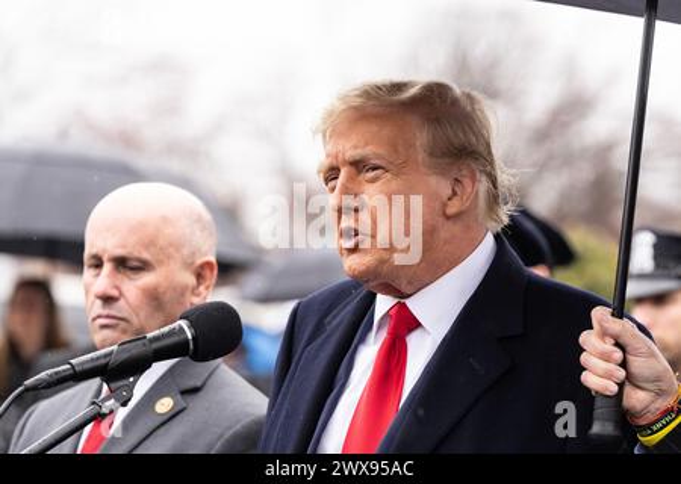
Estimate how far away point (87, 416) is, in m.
3.025
